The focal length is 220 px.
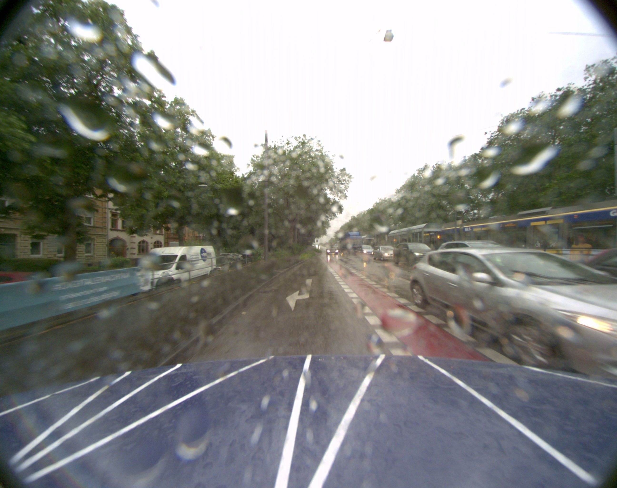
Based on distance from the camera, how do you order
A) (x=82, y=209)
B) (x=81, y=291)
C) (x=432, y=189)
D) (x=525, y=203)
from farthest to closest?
(x=432, y=189) → (x=525, y=203) → (x=82, y=209) → (x=81, y=291)

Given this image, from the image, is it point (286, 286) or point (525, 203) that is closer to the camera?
point (286, 286)

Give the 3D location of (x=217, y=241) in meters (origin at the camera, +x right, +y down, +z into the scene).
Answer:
(-13.84, -0.75, 32.56)

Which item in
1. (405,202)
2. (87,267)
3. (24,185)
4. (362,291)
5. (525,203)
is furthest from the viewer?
(405,202)

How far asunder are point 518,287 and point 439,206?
47624mm

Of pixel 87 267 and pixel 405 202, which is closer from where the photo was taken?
pixel 87 267

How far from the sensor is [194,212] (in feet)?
69.3

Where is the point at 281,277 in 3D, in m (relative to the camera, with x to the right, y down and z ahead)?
(-1.48, 1.67, 11.54)

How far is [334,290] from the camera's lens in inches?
324

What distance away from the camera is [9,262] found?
14.0 m

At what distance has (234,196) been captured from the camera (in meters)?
24.5

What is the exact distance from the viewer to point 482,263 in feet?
12.5

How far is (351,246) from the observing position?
1352 inches

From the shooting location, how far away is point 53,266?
16454 mm

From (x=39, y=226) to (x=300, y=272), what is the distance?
54.8 feet

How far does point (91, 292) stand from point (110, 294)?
0.46 metres

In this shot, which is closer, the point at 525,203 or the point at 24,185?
the point at 24,185

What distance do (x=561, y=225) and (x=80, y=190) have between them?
28.3m

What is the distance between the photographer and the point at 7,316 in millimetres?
3343

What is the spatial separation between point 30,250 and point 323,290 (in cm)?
2981

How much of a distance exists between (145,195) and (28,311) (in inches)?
429

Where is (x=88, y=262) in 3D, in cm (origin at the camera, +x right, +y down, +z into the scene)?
(-2672, 189, 2617)

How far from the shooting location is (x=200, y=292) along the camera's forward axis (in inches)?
286
